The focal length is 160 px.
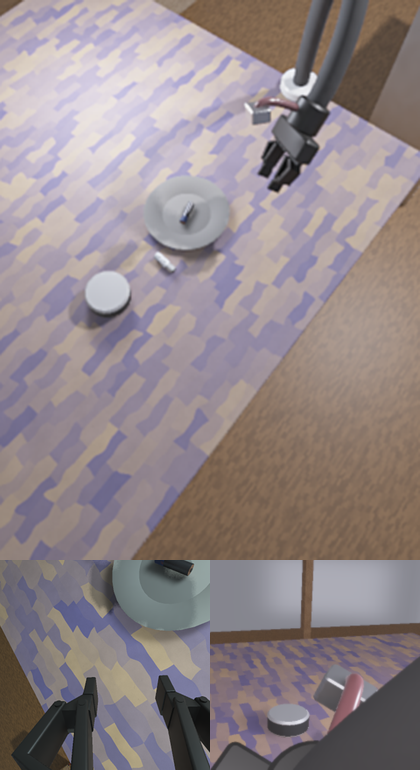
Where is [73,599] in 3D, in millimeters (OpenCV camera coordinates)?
(-57, -121, 291)

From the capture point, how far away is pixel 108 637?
10.13 inches

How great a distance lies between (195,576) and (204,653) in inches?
3.94

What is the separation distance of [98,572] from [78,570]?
0.04m

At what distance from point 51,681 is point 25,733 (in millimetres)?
1775

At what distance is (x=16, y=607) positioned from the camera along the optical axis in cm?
36.6

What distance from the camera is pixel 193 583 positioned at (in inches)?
7.67

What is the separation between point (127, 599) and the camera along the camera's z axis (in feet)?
0.75

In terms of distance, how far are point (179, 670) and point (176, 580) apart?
0.12 m

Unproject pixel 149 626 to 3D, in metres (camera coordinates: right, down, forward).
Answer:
(0.061, -0.052, 0.211)

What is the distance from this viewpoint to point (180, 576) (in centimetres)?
20.2

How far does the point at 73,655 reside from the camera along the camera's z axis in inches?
11.42

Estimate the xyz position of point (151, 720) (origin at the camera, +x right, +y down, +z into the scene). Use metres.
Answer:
(0.068, 0.081, 0.223)

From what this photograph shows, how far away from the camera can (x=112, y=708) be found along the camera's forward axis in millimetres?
252

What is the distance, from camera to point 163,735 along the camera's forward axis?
0.21 m

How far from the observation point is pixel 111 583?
255 millimetres

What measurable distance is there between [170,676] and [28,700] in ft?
5.98
